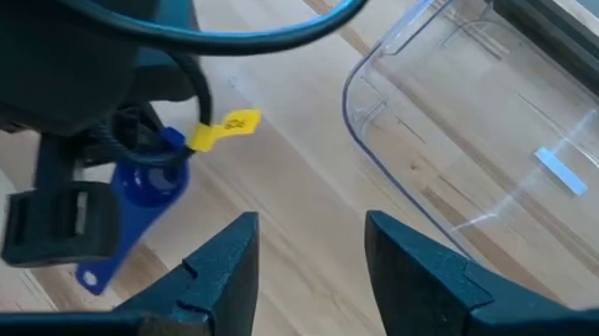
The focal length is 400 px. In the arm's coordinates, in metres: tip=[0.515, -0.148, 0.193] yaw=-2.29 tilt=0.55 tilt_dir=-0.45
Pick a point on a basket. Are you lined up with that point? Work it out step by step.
Basket: at (495, 121)
Spot straight below the gripper: (334, 228)
Offset right in the picture ≈ 0.119 m
Offset up in the picture ≈ 0.077 m
Picture right, in the arm's axes = (cos(yaw), sin(yaw)) = (cos(-2.29), sin(-2.29)) = (-0.659, -0.752)
Picture up, in the arm's axes = (-sin(yaw), cos(yaw)) = (0.752, -0.659)
Move = offset right × picture right + offset up × picture up = 0.119 × (-0.659, -0.752) + 0.077 × (0.752, -0.659) = (-0.021, -0.140) m
New position = tip + move = (0.515, -0.148) + (-0.021, -0.140) = (0.494, -0.288) m
Length of the move = √((-0.021)² + (-0.140)²) = 0.142 m
Lined up (within 0.02 m)? 0.142 ≥ 0.02, so no
